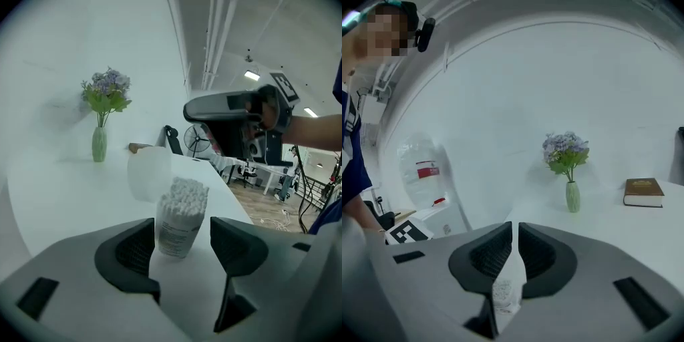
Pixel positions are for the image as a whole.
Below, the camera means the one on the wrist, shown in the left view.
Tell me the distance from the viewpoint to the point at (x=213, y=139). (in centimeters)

Estimated at 13.9 centimeters.

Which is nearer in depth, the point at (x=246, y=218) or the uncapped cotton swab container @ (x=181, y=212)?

Going with the uncapped cotton swab container @ (x=181, y=212).

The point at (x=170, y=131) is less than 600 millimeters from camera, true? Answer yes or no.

no

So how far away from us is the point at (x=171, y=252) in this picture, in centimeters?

9.1 centimeters or so.

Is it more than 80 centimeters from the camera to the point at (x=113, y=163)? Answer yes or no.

no

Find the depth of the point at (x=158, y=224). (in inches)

3.4 inches or so.

